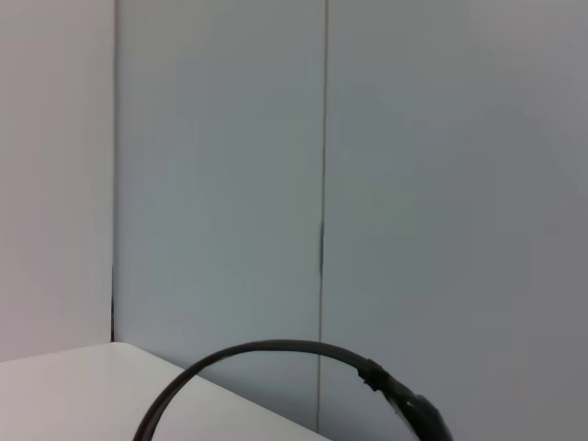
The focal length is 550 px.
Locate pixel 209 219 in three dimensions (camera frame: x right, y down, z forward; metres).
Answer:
(-0.111, -0.003, 0.677)

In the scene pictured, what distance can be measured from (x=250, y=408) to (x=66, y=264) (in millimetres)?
345

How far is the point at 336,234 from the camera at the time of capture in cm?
54.6

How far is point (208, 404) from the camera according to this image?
609 millimetres

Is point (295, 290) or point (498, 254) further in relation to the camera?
point (295, 290)

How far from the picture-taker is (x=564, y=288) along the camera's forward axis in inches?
15.50

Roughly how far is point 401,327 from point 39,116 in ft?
1.751

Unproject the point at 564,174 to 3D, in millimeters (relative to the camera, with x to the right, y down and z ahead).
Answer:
(183, -33, 389)

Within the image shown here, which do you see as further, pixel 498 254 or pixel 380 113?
pixel 380 113

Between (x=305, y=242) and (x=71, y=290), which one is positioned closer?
(x=305, y=242)

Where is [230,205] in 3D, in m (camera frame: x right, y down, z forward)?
(-0.082, -0.019, 0.651)

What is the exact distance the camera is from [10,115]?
698mm

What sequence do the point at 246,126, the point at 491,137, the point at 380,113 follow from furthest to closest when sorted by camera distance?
the point at 246,126, the point at 380,113, the point at 491,137

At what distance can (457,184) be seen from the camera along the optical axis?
44.9cm

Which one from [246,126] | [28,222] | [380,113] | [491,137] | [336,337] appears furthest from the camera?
[28,222]

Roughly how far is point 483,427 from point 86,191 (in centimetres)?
59.0

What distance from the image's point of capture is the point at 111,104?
0.791 meters

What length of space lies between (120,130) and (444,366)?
1.821ft

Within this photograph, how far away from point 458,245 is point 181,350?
0.422 m

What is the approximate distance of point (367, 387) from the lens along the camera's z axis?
20.84 inches

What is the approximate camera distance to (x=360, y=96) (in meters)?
0.516

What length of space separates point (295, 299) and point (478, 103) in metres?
0.274

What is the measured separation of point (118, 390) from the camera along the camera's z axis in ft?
2.105
